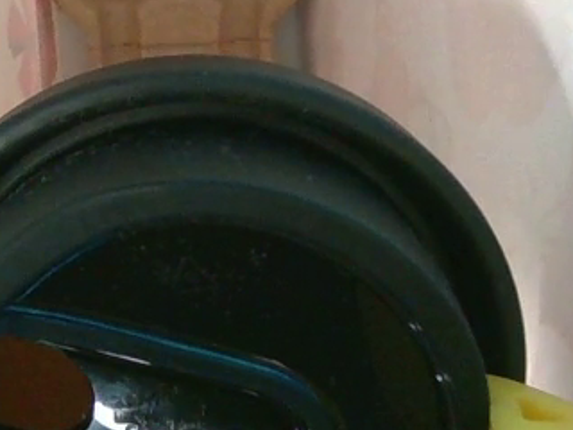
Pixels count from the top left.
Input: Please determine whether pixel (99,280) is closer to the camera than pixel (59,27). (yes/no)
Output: Yes.
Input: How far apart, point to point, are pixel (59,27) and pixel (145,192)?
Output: 10 inches.
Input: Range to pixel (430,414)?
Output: 3 inches.
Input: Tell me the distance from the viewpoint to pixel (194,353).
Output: 3 inches.
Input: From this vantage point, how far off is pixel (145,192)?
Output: 3 inches.
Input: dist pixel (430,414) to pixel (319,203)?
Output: 1 inch.
